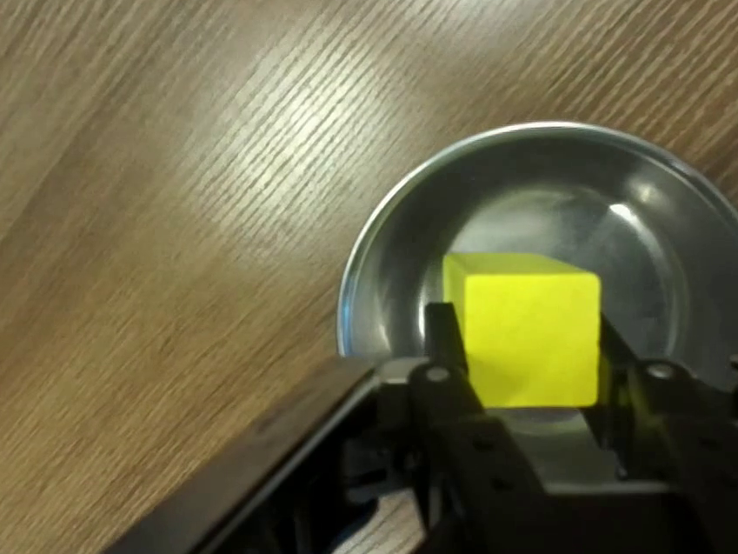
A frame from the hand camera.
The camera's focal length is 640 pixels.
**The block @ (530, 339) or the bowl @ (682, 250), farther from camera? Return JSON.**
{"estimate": "bowl"}

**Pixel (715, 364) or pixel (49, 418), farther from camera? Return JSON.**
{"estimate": "pixel (49, 418)"}

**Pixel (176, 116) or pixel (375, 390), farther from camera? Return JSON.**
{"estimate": "pixel (176, 116)"}

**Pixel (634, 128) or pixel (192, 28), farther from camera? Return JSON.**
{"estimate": "pixel (192, 28)"}

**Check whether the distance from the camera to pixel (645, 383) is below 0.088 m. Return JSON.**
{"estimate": false}

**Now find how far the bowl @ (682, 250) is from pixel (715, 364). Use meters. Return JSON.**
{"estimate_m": 0.038}

